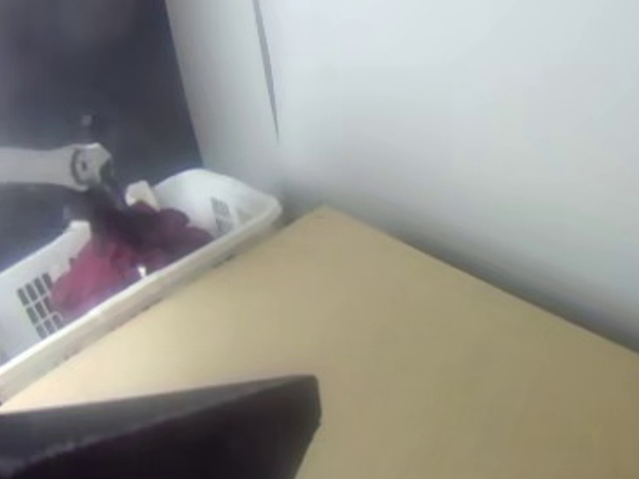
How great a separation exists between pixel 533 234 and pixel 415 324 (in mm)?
231

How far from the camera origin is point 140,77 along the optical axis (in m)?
1.643

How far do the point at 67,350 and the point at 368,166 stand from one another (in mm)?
584

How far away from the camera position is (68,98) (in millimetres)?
1553

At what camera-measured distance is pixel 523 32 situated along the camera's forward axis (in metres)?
0.640

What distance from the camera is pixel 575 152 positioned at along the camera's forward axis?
0.651m

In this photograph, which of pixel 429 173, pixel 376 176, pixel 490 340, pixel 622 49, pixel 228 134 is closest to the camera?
pixel 622 49

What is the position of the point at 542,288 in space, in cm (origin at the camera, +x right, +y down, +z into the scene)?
(31.2, 7.0, 80.1)

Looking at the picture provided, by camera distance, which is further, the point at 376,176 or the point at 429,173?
the point at 376,176

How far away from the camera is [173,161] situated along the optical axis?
5.896ft

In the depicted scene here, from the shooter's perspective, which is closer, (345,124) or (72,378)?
(72,378)

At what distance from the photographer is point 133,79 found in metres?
1.635

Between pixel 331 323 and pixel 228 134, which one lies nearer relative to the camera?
pixel 331 323

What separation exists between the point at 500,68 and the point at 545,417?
1.385 feet

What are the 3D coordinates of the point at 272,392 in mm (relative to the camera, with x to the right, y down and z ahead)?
(-9, 25, 98)

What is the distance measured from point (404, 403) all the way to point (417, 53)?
491mm

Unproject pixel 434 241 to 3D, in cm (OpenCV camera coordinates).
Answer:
(18.8, 0.3, 97.0)

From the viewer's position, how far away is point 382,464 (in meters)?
0.519

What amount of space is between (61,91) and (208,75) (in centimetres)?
43.8

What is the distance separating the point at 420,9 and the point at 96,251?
65.9 centimetres

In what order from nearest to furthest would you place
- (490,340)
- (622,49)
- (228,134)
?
(622,49)
(490,340)
(228,134)

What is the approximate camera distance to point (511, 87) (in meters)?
0.693

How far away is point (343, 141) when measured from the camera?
107.3 cm
